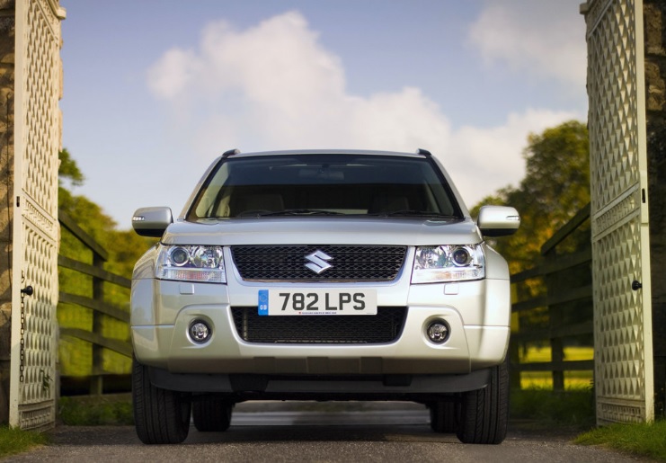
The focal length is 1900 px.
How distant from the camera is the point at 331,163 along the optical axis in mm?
12817

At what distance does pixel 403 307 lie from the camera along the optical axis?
10096 millimetres

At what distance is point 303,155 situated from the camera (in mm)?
13001

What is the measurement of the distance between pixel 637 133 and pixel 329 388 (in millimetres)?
3609

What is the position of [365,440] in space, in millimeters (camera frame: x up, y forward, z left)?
(-1404, 12762, -218)

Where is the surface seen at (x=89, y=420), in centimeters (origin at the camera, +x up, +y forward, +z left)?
(-169, 1695, 218)

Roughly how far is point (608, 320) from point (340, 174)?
3.18 m

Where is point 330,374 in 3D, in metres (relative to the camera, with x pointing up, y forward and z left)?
(-0.78, 10.30, 0.01)

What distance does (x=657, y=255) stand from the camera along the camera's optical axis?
14218mm

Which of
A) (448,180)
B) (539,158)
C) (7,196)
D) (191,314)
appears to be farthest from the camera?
(539,158)

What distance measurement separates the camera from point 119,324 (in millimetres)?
44732

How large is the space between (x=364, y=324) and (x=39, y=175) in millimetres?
6263

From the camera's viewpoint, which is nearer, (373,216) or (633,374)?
(373,216)

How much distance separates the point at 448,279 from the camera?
33.7 ft

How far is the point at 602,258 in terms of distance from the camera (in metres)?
15.2

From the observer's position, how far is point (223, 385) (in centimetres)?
1050

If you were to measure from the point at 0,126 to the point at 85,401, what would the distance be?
440cm

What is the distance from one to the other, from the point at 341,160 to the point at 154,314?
279cm

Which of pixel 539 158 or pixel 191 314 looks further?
pixel 539 158

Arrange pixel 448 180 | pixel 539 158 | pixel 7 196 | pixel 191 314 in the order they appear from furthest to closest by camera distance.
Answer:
pixel 539 158, pixel 7 196, pixel 448 180, pixel 191 314

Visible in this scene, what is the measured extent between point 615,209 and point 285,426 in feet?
12.1

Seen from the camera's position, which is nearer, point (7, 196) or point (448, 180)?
point (448, 180)

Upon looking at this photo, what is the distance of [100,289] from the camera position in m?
20.3
